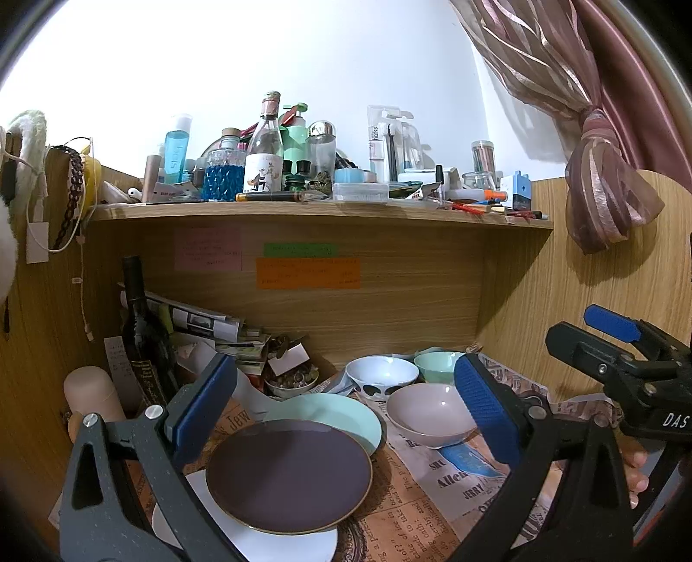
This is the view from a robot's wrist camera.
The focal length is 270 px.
measured depth of the point at (120, 218) = 24.0 centimetres
the point at (120, 218) ↔ the point at (460, 210) distance = 45.8 centimetres
the point at (460, 210) distance to camera = 33.9 centimetres
